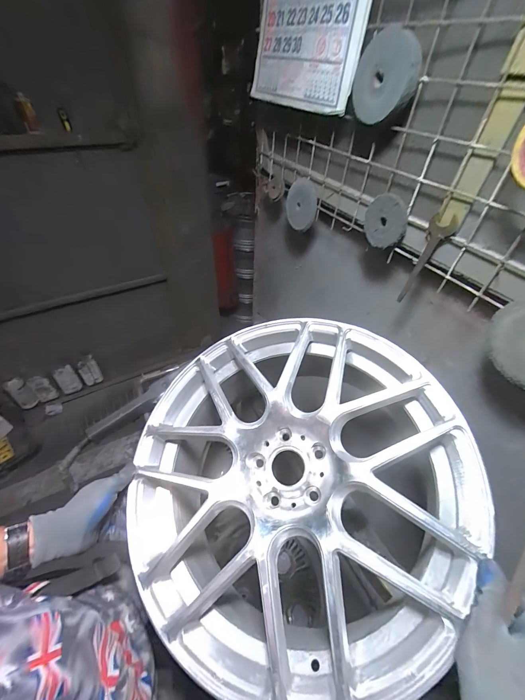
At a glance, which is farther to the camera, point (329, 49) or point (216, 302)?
point (216, 302)

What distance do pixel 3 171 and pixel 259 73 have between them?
928 mm

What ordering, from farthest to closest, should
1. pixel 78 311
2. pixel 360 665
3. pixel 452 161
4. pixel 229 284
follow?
1. pixel 229 284
2. pixel 78 311
3. pixel 452 161
4. pixel 360 665

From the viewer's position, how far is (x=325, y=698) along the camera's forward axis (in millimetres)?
315

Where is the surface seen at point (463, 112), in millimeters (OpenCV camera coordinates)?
(270, -321, 389)

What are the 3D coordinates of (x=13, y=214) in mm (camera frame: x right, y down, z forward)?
(-985, -539, 1144)

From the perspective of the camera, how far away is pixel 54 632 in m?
0.23

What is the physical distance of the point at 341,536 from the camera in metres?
0.39

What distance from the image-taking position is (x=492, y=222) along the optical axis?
1.276 feet

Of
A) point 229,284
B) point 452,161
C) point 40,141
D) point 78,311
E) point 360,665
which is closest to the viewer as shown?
point 360,665

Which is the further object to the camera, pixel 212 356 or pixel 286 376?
pixel 212 356

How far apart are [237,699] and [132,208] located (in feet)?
4.57

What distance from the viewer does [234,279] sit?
5.683 ft

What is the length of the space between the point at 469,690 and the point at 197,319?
1.89 meters

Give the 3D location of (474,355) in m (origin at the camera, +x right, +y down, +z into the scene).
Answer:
(0.367, 0.010, 0.500)

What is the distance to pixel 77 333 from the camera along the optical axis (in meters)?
1.34

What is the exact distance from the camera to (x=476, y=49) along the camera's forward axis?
13.61 inches

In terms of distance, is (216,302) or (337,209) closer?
(337,209)

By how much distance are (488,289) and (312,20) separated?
1.674 feet

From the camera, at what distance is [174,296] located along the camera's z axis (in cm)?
178.1

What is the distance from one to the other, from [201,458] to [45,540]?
0.32 meters

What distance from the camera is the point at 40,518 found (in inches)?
14.65

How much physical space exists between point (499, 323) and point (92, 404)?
1.59 metres
